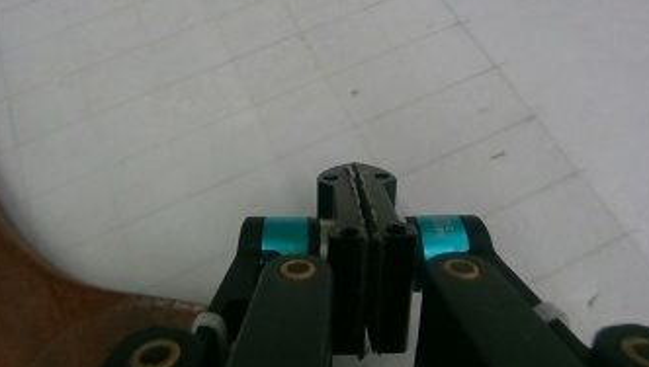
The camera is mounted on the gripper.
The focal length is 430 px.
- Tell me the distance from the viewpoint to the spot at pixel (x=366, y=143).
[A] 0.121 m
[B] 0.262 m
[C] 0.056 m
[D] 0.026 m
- [A]
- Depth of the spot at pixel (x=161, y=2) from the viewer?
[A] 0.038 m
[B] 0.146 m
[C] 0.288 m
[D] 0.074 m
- [B]
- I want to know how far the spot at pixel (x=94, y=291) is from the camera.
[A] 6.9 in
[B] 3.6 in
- [B]
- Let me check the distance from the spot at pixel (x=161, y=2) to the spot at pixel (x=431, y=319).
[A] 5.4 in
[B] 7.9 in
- [A]
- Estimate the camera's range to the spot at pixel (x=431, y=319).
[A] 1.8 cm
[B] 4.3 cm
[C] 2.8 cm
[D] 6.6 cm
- [D]
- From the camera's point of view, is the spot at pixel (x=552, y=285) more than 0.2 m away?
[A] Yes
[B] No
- [B]
